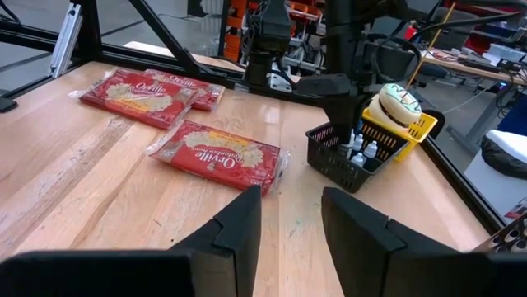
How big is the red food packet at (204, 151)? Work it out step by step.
Actual span ≈ 18.1 cm
Edge pixels: (161, 138), (281, 174)
Apparent span = √((281 − 161)² + (174 − 138)²) = 125 px
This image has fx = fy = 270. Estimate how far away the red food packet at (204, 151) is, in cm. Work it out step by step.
Depth = focal length × actual span / apparent span = 270 × 18.1 / 125 = 39.1 cm
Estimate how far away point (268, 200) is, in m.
0.336
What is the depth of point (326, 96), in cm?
35.7
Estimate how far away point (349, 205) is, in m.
0.083
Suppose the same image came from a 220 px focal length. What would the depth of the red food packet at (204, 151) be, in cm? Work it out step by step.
Depth = focal length × actual span / apparent span = 220 × 18.1 / 125 = 31.9 cm
